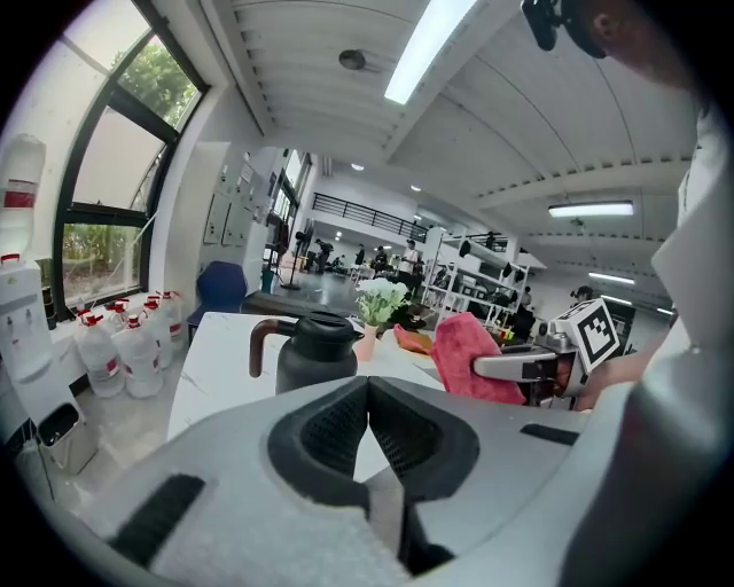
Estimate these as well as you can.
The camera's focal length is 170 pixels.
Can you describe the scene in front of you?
A white table in a large, bright indoor space holds several items, and a gripper on the right is holding a cloth. Windows and a water dispenser are on the left, with large water bottles on the floor nearby. Shelves, people and an upper railing can be seen in the background.
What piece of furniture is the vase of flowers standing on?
The vase of flowers is standing on the white table.
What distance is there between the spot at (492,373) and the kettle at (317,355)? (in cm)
23.0 cm.
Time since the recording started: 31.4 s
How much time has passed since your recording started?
31.4 s
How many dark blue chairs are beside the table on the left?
One chair
